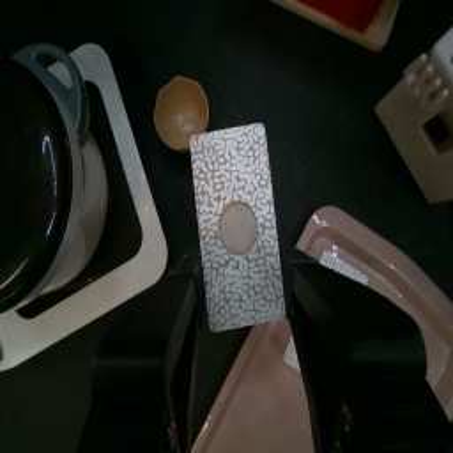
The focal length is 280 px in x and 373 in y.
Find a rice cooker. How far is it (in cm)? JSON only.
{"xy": [53, 160], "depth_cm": 14.2}
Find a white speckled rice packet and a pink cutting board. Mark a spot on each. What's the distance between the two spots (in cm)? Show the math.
White speckled rice packet: at (236, 227), depth ~ 11.7 cm
Pink cutting board: at (381, 284), depth ~ 21.9 cm
Gap across the image ~ 12.3 cm
Depth gap = 21.9 - 11.7 = 10.2 cm
Straight-line distance = sqrt(gap across the image**2 + depth gap**2) = sqrt(12.3**2 + 10.2**2) = 16.0 cm
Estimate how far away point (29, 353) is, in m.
0.217
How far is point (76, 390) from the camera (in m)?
0.224
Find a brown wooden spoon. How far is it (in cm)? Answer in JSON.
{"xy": [177, 110], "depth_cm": 22.5}
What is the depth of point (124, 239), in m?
0.222
